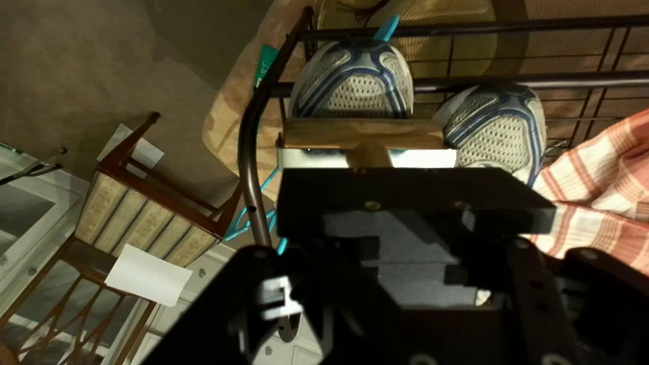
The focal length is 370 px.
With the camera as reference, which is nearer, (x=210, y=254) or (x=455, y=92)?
(x=455, y=92)

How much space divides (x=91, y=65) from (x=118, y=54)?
0.143 meters

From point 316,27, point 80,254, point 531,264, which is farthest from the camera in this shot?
point 80,254

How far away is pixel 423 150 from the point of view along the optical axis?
0.204 meters

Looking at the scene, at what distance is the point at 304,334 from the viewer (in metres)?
1.885

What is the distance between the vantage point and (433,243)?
126mm

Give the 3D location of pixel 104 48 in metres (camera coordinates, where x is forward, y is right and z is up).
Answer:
(1.461, -0.873, 0.530)

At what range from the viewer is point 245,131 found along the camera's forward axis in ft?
0.927

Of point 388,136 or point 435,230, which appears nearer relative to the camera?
point 435,230

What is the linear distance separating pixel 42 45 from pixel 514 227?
6.185 ft

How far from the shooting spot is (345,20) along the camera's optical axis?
56.7cm

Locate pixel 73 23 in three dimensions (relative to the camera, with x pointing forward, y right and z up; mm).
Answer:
(1409, -961, 608)

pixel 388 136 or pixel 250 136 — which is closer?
pixel 388 136

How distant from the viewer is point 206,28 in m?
1.380

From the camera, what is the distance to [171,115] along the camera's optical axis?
1.634m

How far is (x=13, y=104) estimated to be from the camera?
1663 mm

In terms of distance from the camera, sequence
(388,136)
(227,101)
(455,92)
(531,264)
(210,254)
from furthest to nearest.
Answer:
(210,254), (227,101), (455,92), (388,136), (531,264)

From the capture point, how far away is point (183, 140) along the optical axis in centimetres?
170.7

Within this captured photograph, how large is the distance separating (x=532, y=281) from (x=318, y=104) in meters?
0.198

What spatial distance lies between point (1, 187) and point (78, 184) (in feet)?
0.972

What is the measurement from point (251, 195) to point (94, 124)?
5.730ft

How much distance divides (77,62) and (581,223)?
5.845 ft

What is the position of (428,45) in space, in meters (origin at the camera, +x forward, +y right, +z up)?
(0.478, 0.131, 0.177)
